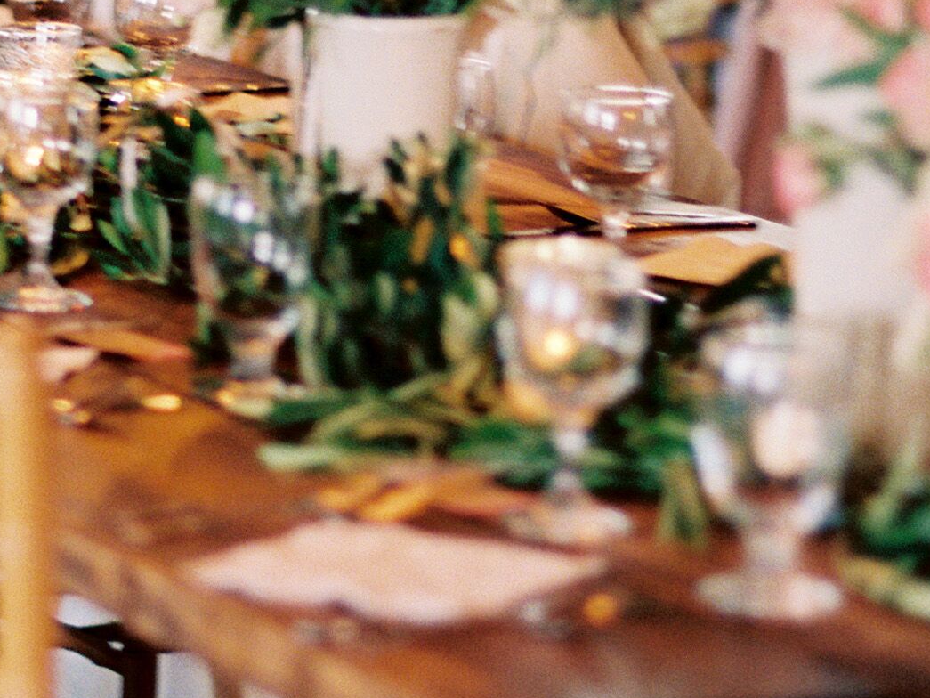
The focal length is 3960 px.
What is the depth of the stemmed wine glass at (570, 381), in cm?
255.1
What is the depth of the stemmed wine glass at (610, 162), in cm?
317.0
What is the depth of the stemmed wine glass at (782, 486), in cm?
238.3
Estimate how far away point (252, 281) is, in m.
2.795
